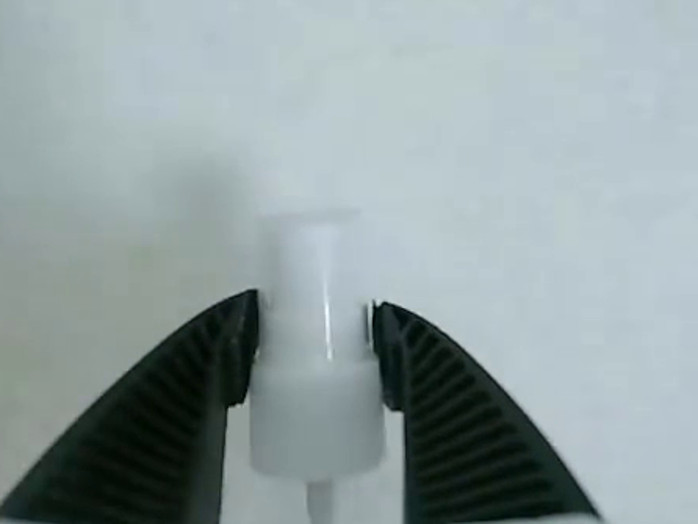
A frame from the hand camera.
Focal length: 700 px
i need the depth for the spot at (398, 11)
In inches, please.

6.4in

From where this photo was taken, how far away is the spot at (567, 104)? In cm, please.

16.2cm

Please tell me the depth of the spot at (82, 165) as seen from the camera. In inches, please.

6.7in

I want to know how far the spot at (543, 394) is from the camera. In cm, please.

17.0cm

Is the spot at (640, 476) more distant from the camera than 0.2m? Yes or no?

no

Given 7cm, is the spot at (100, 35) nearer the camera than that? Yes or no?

no

